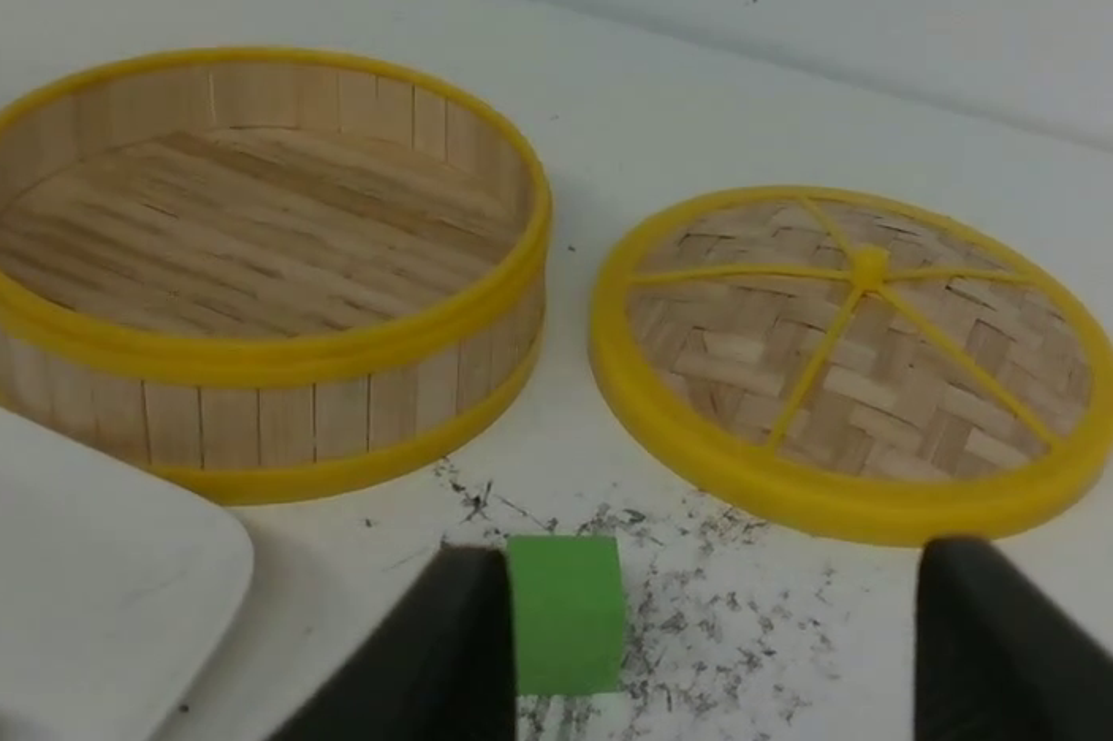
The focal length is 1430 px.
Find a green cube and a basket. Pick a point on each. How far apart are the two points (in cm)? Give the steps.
Green cube: pixel (569, 604), depth: about 43.2 cm
Basket: pixel (246, 220), depth: about 59.2 cm
Difference in the image plane: about 18.7 cm
Depth difference = 59.2 - 43.2 = 16.0 cm
Distance = sqrt(difference in the image plane^2 + depth difference^2) = sqrt(18.7^2 + 16.0^2) = 24.6 cm
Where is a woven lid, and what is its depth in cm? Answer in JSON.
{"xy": [865, 374], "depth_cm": 55.0}
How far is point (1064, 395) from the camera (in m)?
0.565
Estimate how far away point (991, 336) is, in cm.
57.9
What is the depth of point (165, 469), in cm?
48.7
